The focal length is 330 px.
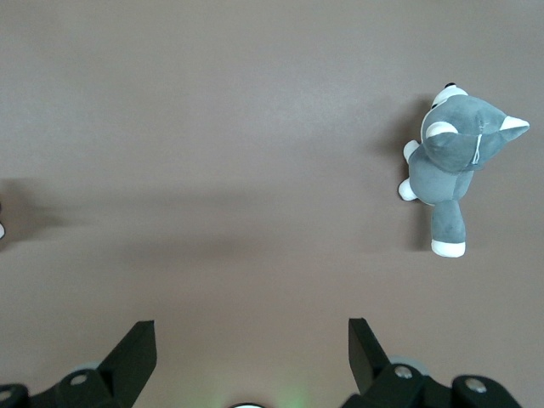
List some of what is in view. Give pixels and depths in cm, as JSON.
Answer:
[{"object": "husky plush", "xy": [456, 166], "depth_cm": 49.5}]

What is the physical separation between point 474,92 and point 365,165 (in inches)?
9.36

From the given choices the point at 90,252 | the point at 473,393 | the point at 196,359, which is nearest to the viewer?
the point at 473,393

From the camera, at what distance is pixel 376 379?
0.106 metres

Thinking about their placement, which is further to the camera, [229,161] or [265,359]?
[265,359]

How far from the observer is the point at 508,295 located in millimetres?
672

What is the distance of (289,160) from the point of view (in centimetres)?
61.5

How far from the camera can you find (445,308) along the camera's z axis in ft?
2.215

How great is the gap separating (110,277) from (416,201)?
619 mm

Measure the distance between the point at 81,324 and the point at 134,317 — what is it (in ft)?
0.365

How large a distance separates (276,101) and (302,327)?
451mm

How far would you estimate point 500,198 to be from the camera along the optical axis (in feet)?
2.081

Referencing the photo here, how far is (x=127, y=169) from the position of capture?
24.08 inches

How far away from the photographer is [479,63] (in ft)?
1.930

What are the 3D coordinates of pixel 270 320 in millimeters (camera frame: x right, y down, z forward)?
(-7, 235, 673)

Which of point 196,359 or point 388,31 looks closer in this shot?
point 388,31

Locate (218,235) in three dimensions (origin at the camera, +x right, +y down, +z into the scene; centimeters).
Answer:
(-10.9, 5.8, 63.9)

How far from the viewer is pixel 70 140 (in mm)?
599
